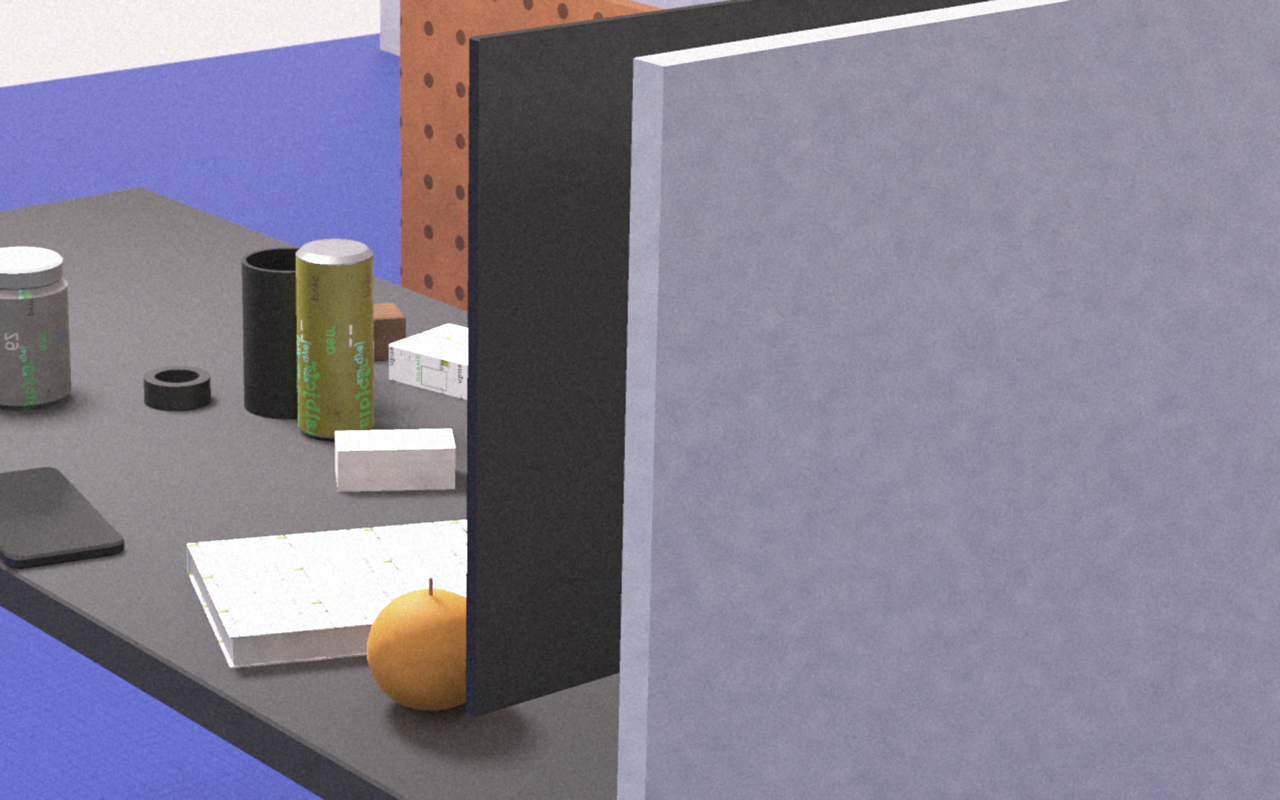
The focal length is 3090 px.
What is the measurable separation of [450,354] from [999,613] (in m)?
0.763

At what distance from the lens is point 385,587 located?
1851 millimetres

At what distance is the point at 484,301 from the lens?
1.471 m

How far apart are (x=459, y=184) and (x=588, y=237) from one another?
145.4 cm

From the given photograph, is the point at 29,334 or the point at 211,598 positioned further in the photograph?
the point at 29,334

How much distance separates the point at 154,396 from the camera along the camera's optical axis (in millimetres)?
2212

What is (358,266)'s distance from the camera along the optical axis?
6.956ft

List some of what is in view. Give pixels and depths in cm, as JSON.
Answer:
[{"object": "can", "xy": [335, 338], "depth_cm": 212.9}, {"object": "phone", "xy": [50, 521], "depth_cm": 197.5}]

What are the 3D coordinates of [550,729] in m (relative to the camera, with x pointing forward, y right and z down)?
(1.710, -0.049, 0.182)

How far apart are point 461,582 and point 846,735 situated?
395 mm

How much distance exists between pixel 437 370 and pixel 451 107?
0.719 m

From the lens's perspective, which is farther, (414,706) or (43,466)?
(43,466)

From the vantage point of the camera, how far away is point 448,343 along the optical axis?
2.286m

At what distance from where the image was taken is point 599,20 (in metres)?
1.476

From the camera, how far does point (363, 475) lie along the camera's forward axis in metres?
2.061

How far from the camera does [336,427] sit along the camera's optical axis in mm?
2150

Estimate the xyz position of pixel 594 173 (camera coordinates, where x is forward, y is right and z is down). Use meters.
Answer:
(1.494, -0.022, -0.109)
